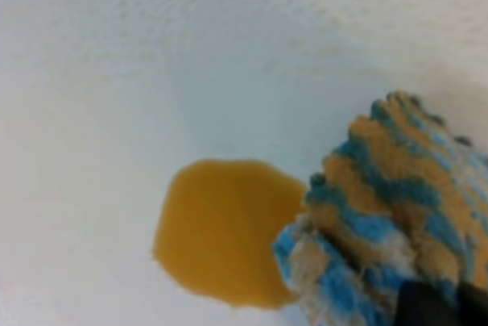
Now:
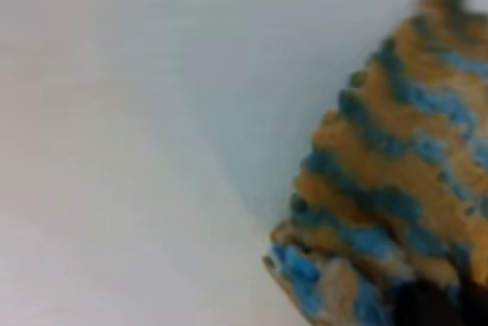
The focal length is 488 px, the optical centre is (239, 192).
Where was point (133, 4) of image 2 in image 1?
out of view
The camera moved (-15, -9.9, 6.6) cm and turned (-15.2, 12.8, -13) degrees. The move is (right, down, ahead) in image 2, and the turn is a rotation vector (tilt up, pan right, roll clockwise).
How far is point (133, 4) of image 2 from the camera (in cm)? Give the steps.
In image 1: out of view, so can't triangulate
Depth by eye ≈ 13.8 cm
